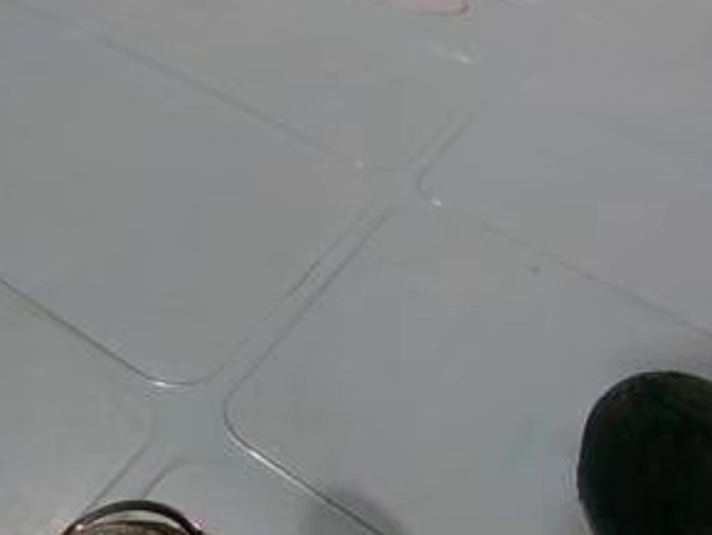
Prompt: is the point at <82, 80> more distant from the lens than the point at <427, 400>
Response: Yep

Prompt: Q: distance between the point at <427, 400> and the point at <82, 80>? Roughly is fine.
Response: Approximately 145 millimetres

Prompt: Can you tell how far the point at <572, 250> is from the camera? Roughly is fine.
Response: Approximately 255 millimetres

